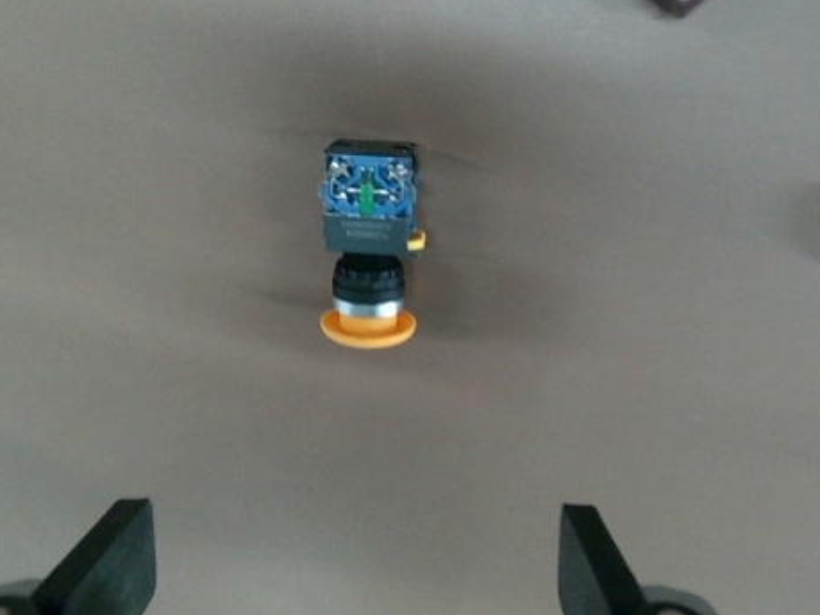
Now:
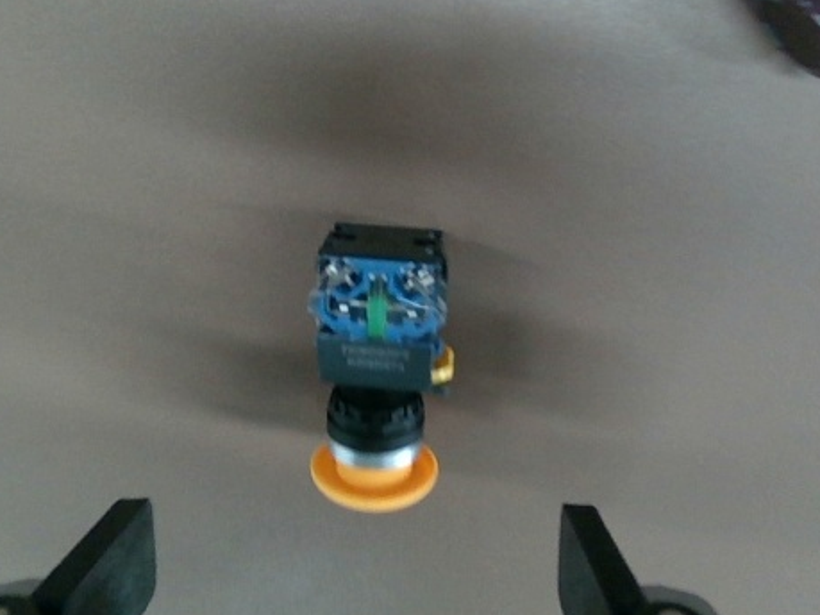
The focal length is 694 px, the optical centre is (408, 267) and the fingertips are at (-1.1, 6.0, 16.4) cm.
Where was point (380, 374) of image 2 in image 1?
[370, 241]
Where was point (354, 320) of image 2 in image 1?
[351, 202]
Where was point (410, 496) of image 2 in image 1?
[393, 338]
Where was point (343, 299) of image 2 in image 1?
[342, 187]
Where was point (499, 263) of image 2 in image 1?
[457, 167]
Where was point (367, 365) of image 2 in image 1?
[360, 235]
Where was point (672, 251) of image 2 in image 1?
[584, 155]
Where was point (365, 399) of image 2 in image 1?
[360, 264]
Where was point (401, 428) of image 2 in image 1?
[386, 285]
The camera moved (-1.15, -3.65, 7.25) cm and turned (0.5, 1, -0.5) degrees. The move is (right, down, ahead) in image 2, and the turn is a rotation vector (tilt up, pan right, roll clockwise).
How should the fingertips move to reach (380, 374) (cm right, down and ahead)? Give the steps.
In image 1: (370, 241)
Lens distortion: small
With the camera's turn undone = (370, 241) rotated by (-0.5, -1, 0.5) degrees = (358, 247)
Parallax in y = 247 − 374 = -127 px
Pixels from centre = 247 − 267 = -20 px
Depth = (focal length × move down − pixels from centre × move ahead) / parallax = (694 × (-3.65) − (-20) × 7.25) / (-127) = (-2533.1 − (-145)) / (-127) = -2388.1 / (-127) = 18.8 cm
Right of the camera = (x − centre x) × depth / focal length = (380 − 408) × 18.8 / 694 = -0.8 cm
Down from the camera = (y − centre y) × depth / focal length = (374 − 267) × 18.8 / 694 = 2.9 cm
From the fingertips = (right, down, depth) − fingertips = (-0.8, 2.9, 18.8) − (-1.1, 6.0, 16.4) = (0.3, -3.1, 2.4) cm
Would the fingertips close on that exact spot? no
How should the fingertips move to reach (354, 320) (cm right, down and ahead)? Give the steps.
In image 1: (351, 202)
Lens distortion: small
With the camera's turn undone = (351, 202) rotated by (-0.5, -1, 0.5) degrees = (339, 207)
Parallax in y = 207 − 320 = -113 px
Pixels from centre = 207 − 267 = -60 px
Depth = (focal length × move down − pixels from centre × move ahead) / parallax = (694 × (-3.65) − (-60) × 7.25) / (-113) = (-2533.1 − (-435)) / (-113) = -2098.1 / (-113) = 18.6 cm
Right of the camera = (x − centre x) × depth / focal length = (354 − 408) × 18.6 / 694 = -1.4 cm
Down from the camera = (y − centre y) × depth / focal length = (320 − 267) × 18.6 / 694 = 1.4 cm
From the fingertips = (right, down, depth) − fingertips = (-1.4, 1.4, 18.6) − (-1.1, 6.0, 16.4) = (-0.3, -4.6, 2.2) cm
Would the fingertips close on that exact spot? no
